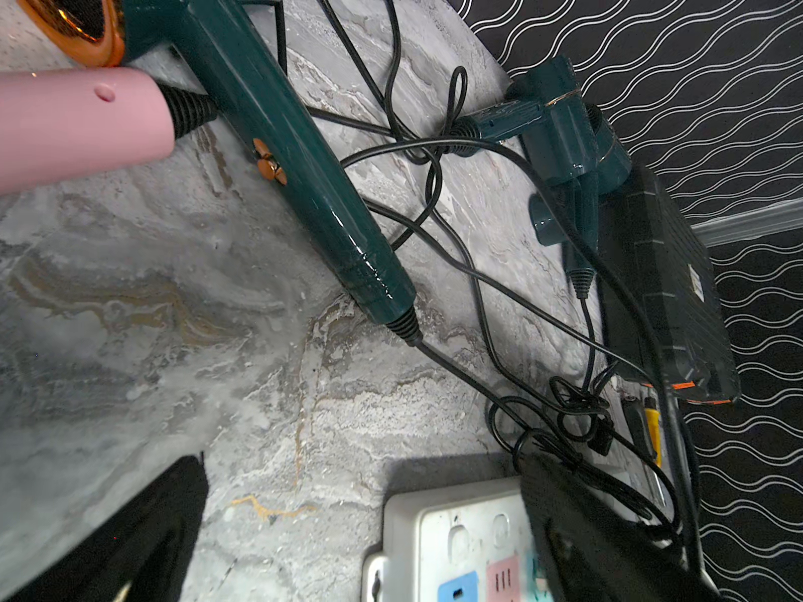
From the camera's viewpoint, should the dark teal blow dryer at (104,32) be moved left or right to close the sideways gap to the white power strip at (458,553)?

Right.

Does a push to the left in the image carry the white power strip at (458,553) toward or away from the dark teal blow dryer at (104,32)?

Toward.

